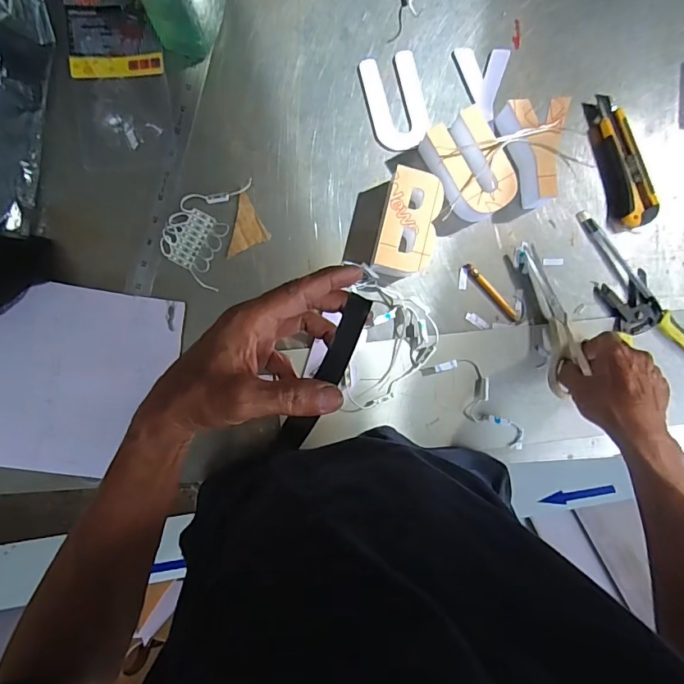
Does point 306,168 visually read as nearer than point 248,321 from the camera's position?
No

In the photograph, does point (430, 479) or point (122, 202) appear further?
point (122, 202)

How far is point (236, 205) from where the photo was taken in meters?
0.514

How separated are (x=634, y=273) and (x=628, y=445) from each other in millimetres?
245

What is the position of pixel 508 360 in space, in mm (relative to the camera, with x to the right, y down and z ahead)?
(196, 22, 540)

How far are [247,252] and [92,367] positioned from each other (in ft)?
0.677

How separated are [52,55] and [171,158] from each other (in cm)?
15.9

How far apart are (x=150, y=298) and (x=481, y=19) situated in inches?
19.68

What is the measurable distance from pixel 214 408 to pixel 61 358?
11.69 inches

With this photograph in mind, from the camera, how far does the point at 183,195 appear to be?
51.0cm

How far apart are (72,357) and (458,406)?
0.427 meters

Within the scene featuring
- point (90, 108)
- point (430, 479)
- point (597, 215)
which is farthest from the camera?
point (597, 215)

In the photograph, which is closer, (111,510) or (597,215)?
(111,510)

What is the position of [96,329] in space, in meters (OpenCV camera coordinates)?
(-0.262, -0.014, 0.490)

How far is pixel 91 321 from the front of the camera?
488 millimetres

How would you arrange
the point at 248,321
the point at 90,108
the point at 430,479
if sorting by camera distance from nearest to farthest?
the point at 248,321, the point at 430,479, the point at 90,108

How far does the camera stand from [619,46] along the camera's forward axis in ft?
1.802

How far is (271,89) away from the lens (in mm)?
523

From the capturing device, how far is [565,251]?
21.61 inches

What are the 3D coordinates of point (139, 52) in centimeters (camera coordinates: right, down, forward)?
(-22.3, -32.0, 50.8)

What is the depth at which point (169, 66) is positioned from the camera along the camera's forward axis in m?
0.508

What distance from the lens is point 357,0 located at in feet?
1.729

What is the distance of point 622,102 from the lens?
55.5 cm
